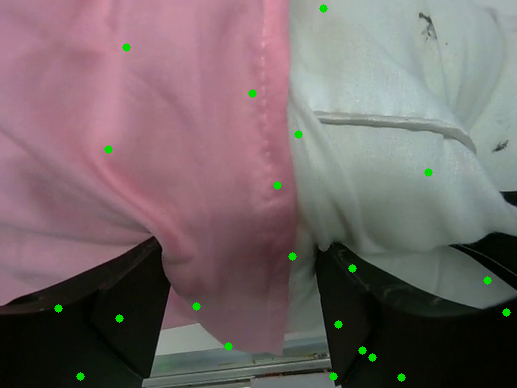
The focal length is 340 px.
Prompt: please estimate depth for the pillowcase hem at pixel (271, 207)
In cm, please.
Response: The photo places the pillowcase hem at pixel (271, 207) at a depth of 10.4cm.

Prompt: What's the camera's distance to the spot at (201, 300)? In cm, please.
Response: The spot at (201, 300) appears at a camera distance of 13.0cm.

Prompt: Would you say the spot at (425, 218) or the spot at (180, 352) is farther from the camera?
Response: Comparing how far the spot at (425, 218) and the spot at (180, 352) are from the camera, the farther is the spot at (180, 352).

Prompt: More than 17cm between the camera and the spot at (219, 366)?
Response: yes

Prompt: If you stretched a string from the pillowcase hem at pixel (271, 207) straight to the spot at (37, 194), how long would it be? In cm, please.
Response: As the crow flies, the pillowcase hem at pixel (271, 207) to the spot at (37, 194) is 8.2cm.

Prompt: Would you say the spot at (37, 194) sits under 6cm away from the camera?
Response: no

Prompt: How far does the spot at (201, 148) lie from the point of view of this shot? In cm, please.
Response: The spot at (201, 148) has a depth from the camera of 10.5cm.

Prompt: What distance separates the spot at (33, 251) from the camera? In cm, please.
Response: The camera's distance to the spot at (33, 251) comes out to 12.9cm.

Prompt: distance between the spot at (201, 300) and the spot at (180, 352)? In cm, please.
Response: The segment joining the spot at (201, 300) and the spot at (180, 352) has a length of 28.6cm.

